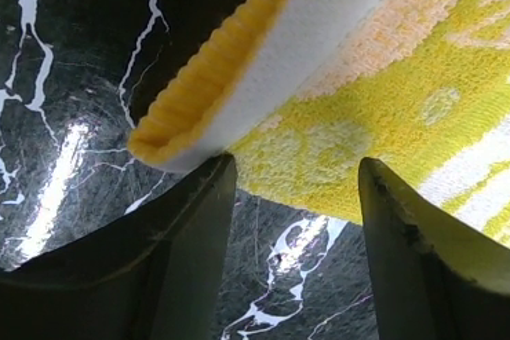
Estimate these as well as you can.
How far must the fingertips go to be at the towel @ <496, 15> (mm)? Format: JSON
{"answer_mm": 67}
